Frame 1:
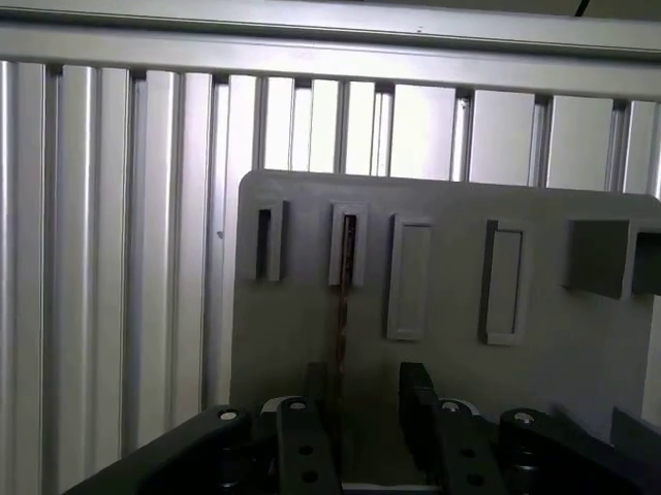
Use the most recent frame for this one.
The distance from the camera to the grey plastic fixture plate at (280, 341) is 19.6 cm.
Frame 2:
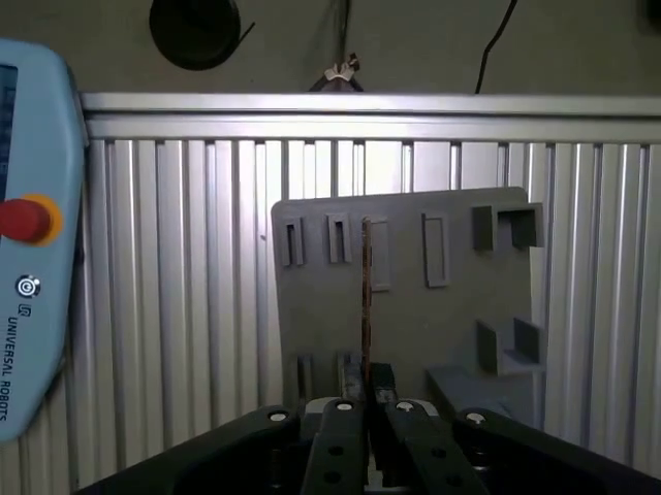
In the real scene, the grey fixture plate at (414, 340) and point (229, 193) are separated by 19.1 cm, point to point.
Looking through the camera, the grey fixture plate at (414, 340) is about 33.1 cm away.
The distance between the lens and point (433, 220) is 31.9 cm.
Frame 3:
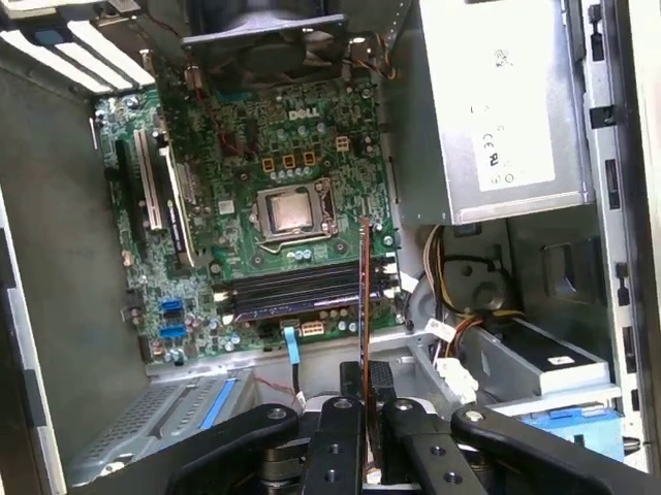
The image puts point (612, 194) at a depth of 21.8 cm.
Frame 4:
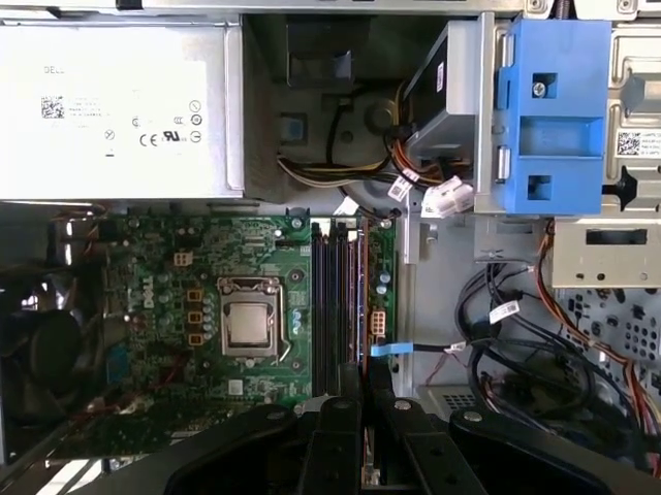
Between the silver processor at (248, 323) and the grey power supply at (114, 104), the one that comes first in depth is the grey power supply.
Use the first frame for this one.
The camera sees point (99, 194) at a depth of 19.8 cm.
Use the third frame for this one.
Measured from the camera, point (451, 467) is 8.5 cm away.
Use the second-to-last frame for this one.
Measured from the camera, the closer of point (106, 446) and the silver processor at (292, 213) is point (106, 446).
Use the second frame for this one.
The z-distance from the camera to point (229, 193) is 32.7 cm.
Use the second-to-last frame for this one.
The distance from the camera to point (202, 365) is 38.3 cm.
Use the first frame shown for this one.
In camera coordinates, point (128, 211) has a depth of 19.9 cm.
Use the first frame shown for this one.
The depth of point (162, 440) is 9.5 cm.
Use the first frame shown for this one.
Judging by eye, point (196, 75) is 19.5 cm from the camera.
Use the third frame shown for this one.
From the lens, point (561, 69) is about 22.1 cm away.
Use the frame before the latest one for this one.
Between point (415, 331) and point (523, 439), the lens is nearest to point (523, 439).
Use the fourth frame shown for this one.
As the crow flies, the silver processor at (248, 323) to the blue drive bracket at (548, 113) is 25.7 cm.
